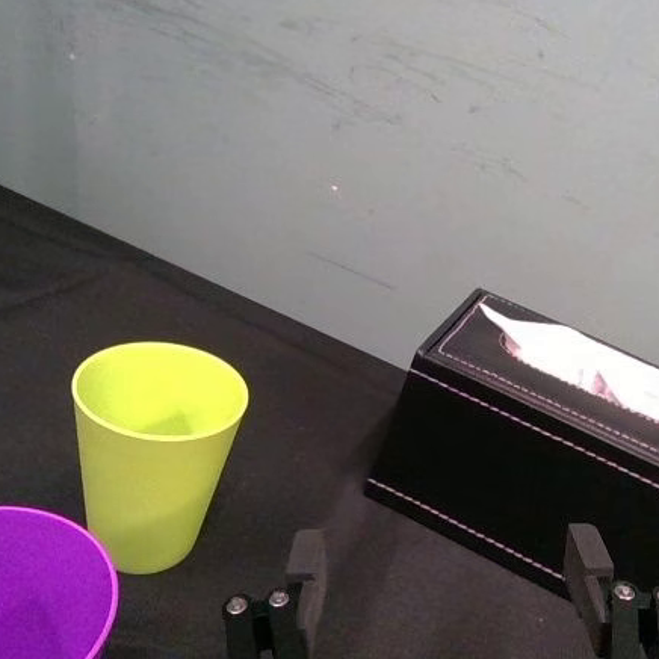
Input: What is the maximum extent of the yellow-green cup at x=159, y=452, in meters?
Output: 0.095m
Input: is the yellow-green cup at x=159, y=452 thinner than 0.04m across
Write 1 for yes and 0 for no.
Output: 0
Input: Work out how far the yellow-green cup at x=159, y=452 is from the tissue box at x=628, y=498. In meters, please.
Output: 0.205m
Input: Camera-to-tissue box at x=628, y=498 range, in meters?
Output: 0.278m
